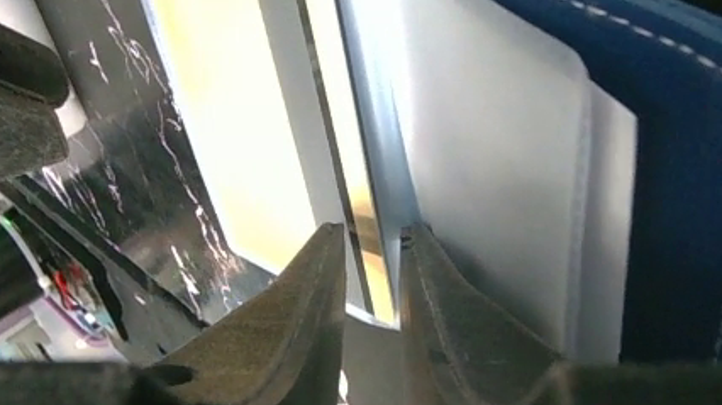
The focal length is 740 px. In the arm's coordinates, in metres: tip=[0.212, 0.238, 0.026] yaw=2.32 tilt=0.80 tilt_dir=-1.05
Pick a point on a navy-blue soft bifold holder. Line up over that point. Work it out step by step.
Navy-blue soft bifold holder: pixel (555, 116)
Where the gripper would land: (372, 231)
Error right in the picture ≈ 0.032 m
Error up in the picture ≈ 0.046 m
Picture right, in the arm's axes = (cos(yaw), sin(yaw)) = (cos(2.32), sin(2.32)) = (-0.681, 0.732)
Picture up, in the arm's axes = (-sin(yaw), cos(yaw)) = (-0.732, -0.681)
Move = error right × picture right + error up × picture up = 0.032 × (-0.681, 0.732) + 0.046 × (-0.732, -0.681) = (-0.055, -0.008) m
Goal = tip + move = (0.212, 0.238) + (-0.055, -0.008) = (0.157, 0.230) m
Distance to move = √((-0.055)² + (-0.008)²) = 0.056 m
Lined up to begin with (within 0.02 m)? 0.056 ≥ 0.02, so no
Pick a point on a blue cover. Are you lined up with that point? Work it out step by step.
Blue cover: pixel (714, 88)
Where the gripper would land: (372, 231)
Error right in the picture ≈ 0.050 m
Error up in the picture ≈ 0.057 m
Picture right, in the arm's axes = (cos(yaw), sin(yaw)) = (cos(2.32), sin(2.32)) = (-0.681, 0.732)
Picture up, in the arm's axes = (-sin(yaw), cos(yaw)) = (-0.732, -0.681)
Move = error right × picture right + error up × picture up = 0.050 × (-0.681, 0.732) + 0.057 × (-0.732, -0.681) = (-0.076, -0.002) m
Goal = tip + move = (0.212, 0.238) + (-0.076, -0.002) = (0.136, 0.236) m
Distance to move = √((-0.076)² + (-0.002)²) = 0.076 m
Lined up (within 0.02 m)? 0.076 ≥ 0.02, so no
